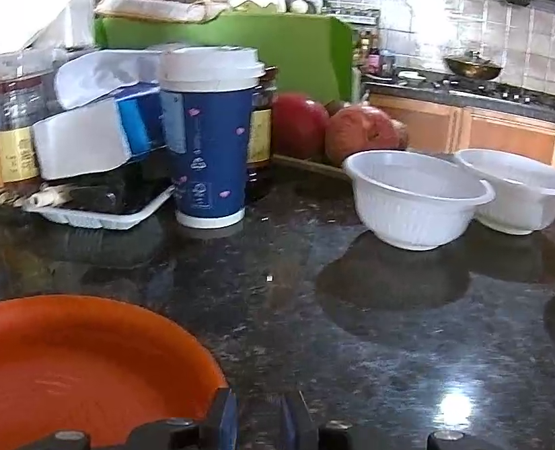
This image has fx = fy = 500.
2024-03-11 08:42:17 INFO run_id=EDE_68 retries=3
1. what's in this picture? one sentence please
a dark, glossy kitchen counter with an orange dish, a blue cup with a white lid, two white bowls and some other kitchen clutter on it.
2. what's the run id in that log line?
EDE_68
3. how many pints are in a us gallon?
8 pints
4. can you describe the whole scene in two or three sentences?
this is a kitchen seen from just above a dark speckled countertop, with the tips of a black gripper at the bottom edge. an orange dish is at the lower left, a blue cup with a white lid stands behind it near some jars and packaging, and two white bowls are on the right. in the background there are reddish round fruits, something bright green, a stove with a pan on it and a tiled wall.
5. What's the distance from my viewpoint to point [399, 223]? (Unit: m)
0.404 meters
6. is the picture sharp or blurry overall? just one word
blurry
